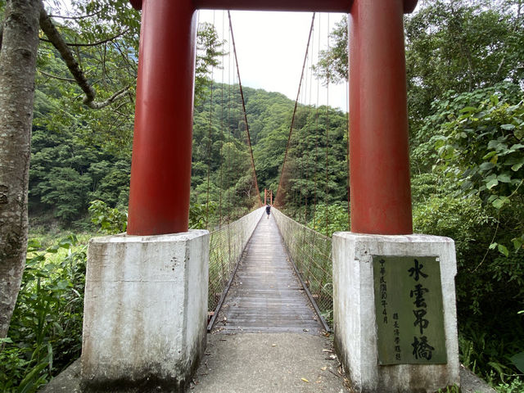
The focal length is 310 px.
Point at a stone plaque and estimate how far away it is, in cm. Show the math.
Position in the image: (408, 310)
Opposite edges: (403, 256), (414, 363)
Size in pixels = √((414 − 403)² + (363 − 256)²) = 108 px
Real size ≈ 84.0 cm
Distance from the camera = focal length × real size / size in pixels = 310 × 84.0 / 108 = 241.1 cm
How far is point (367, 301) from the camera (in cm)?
238.4
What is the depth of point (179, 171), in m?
2.683
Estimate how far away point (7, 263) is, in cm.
235.5
